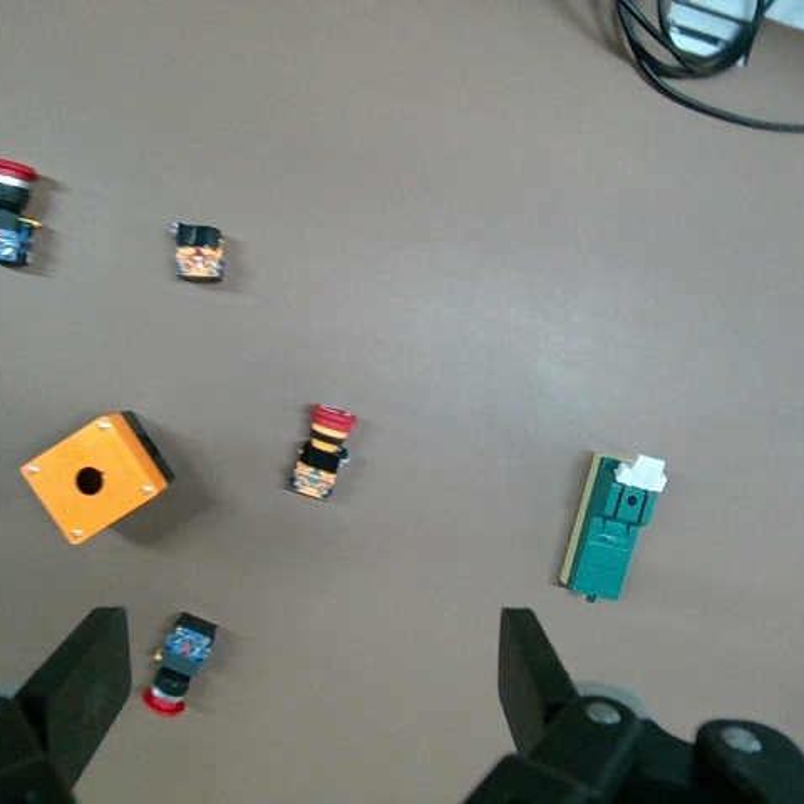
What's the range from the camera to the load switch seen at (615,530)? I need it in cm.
The load switch seen at (615,530) sits about 54.9 cm away.
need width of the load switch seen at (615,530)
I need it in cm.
That'd be about 5.3 cm.
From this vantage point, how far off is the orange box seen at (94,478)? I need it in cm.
Looks like 50.3 cm.
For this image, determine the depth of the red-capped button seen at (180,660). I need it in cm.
The camera is 54.1 cm from the red-capped button seen at (180,660).
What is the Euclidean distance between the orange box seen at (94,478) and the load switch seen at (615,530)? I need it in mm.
roughly 428 mm
